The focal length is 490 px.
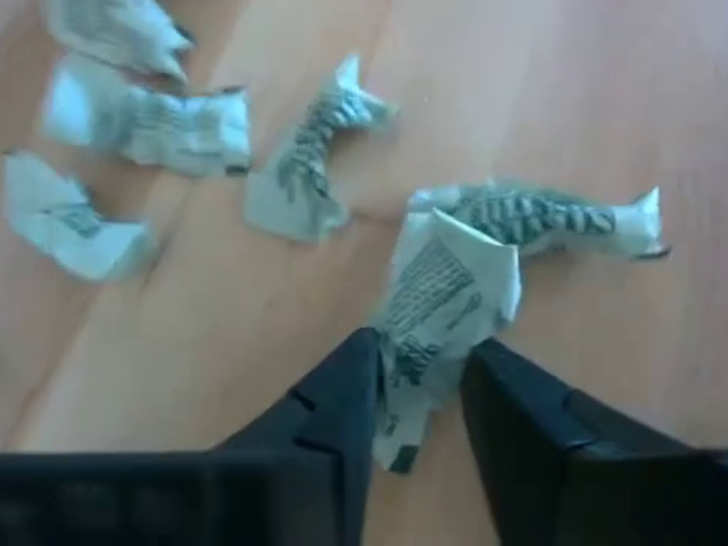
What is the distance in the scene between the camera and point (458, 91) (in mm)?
133

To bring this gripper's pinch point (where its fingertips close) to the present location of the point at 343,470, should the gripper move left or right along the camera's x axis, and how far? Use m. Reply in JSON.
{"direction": "left", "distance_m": 0.017}

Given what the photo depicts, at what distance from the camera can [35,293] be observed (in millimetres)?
129

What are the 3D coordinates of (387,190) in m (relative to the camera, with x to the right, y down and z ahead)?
(0.006, -0.021, 0.126)

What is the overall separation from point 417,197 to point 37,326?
0.328 ft

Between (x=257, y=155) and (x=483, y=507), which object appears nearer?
(x=483, y=507)

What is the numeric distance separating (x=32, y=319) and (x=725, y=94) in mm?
186

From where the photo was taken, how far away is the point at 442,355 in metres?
0.097

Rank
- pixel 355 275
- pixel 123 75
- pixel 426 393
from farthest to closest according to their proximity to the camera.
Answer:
1. pixel 123 75
2. pixel 355 275
3. pixel 426 393

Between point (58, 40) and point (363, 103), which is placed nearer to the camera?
point (363, 103)

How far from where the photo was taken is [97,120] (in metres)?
0.132

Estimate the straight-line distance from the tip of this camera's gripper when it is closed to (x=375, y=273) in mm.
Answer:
24

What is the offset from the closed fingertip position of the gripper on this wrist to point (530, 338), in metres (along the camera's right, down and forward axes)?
(0.023, -0.003, 0.001)

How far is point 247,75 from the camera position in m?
0.144

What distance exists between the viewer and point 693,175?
0.385ft

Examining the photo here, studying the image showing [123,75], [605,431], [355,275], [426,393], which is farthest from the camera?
[123,75]

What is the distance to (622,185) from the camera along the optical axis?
0.119 meters

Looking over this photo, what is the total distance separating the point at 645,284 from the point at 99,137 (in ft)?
0.463

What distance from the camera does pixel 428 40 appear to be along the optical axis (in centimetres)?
14.0

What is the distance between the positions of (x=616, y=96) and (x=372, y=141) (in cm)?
6.5

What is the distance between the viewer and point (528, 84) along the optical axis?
132 millimetres

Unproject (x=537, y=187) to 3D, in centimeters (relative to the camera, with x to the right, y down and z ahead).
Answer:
(4.3, -2.1, 12.2)

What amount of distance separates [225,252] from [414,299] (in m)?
0.054

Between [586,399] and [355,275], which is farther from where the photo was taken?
[355,275]

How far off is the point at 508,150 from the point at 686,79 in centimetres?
5.2

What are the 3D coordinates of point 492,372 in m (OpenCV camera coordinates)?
(0.022, 0.017, 0.085)

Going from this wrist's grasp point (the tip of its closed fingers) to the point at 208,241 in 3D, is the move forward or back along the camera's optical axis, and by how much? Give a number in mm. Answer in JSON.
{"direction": "forward", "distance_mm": 19}
